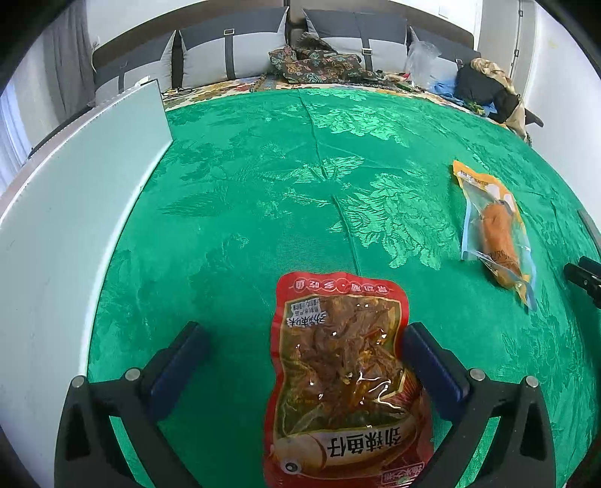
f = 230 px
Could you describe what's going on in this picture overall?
A gripper with two dark fingers reaches over a large surface covered in a shiny green patterned cloth, with a red food pouch between its fingers and a clear and orange packet lying farther off. At the far end are several grey cushions, along with some bundled fabric and bags.
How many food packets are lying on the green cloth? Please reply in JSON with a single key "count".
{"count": 2}
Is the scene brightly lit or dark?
Brightly lit
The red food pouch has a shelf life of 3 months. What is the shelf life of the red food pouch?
3 months
Of the two, the orange snack packet at (495, 232) and the red snack pouch at (342, 379), which one is farther back?
The orange snack packet
